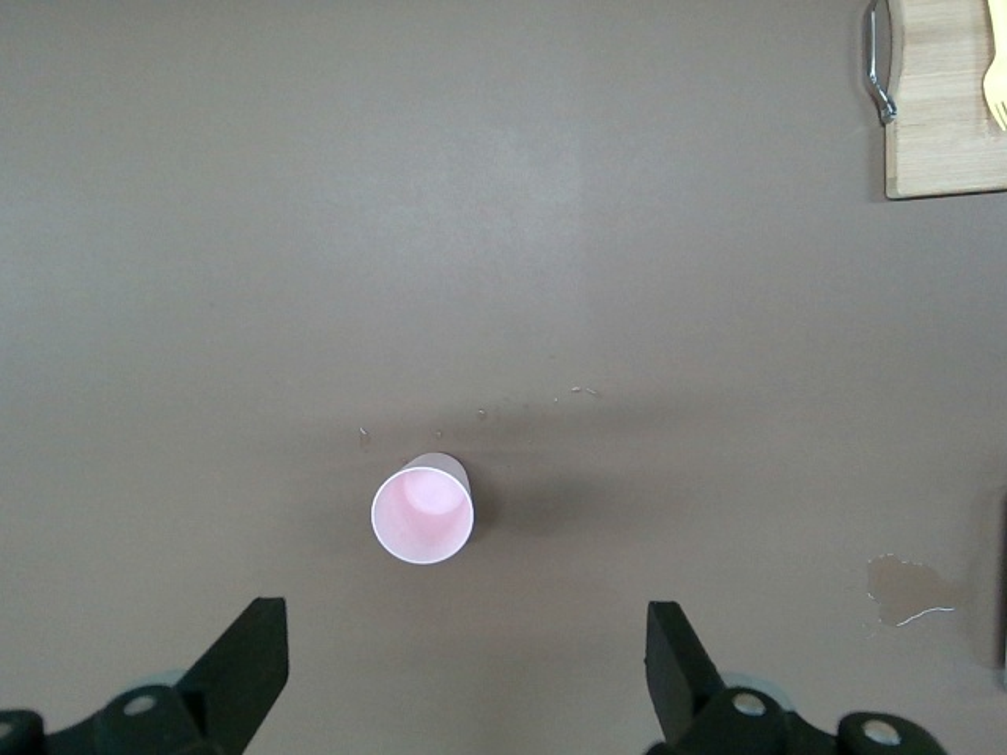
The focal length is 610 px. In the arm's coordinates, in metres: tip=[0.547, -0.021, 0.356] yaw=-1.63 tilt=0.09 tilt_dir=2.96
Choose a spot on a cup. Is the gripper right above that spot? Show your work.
Cup: pixel (422, 510)
Where the gripper would land: (500, 383)
Gap right in the picture ≈ -0.071 m
Gap up in the picture ≈ -0.110 m
Picture right, in the arm's axes = (cos(yaw), sin(yaw)) = (cos(-1.63), sin(-1.63)) = (-0.059, -0.998)
Picture up, in the arm's axes = (-sin(yaw), cos(yaw)) = (0.998, -0.059)
Move = gap right × picture right + gap up × picture up = -0.071 × (-0.059, -0.998) + (-0.110) × (0.998, -0.059) = (-0.106, 0.077) m
Target = tip + move = (0.547, -0.021) + (-0.106, 0.077) = (0.441, 0.056) m
Length of the move = √((-0.106)² + 0.077²) = 0.131 m
Lined up (within 0.02 m)? 0.131 ≥ 0.02, so no
